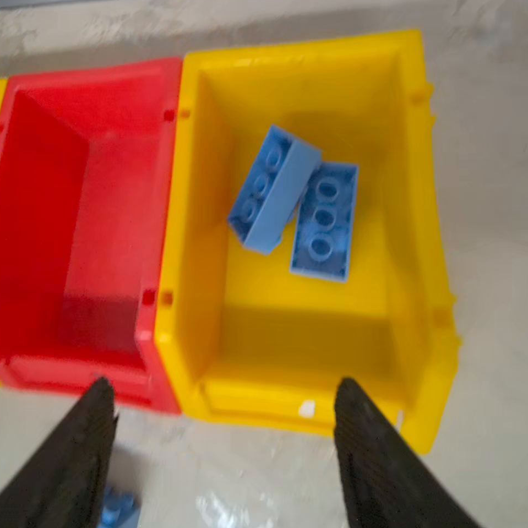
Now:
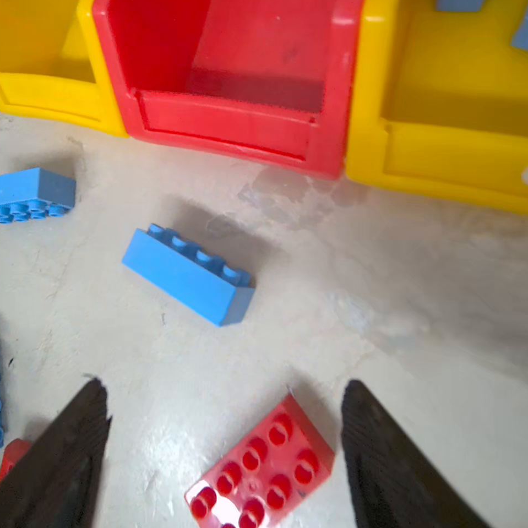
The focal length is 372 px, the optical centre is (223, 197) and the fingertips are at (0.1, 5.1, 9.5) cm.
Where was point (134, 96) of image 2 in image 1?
[4, 364]
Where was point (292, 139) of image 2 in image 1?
[139, 390]
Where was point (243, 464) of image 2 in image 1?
out of view
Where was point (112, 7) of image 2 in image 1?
out of view
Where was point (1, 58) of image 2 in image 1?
out of view
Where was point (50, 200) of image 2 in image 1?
out of view
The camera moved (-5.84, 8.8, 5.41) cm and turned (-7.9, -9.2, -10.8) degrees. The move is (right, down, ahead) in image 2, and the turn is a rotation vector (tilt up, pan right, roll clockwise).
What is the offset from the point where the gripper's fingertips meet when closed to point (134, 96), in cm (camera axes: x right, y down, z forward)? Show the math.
Match in image 1: (4, 364)
Lens distortion: small, but non-square pixels can throw off triangulation
Estimated depth: about 19.5 cm
Right of the camera: about -4.7 cm
Down from the camera: about -5.0 cm
From the fingertips = (right, down, depth) - fingertips = (-4.7, -5.0, 19.5) - (0.1, 5.1, 9.5) = (-4.8, -10.1, 10.0) cm
Between the fingers? no
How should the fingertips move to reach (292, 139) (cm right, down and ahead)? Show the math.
Match in image 1: (139, 390)
Lens distortion: small, but non-square pixels can throw off triangulation
Estimated depth: about 17.0 cm
Right of the camera: about 3.2 cm
Down from the camera: about -2.5 cm
From the fingertips = (right, down, depth) - fingertips = (3.2, -2.5, 17.0) - (0.1, 5.1, 9.5) = (3.1, -7.6, 7.5) cm
Between the fingers? no
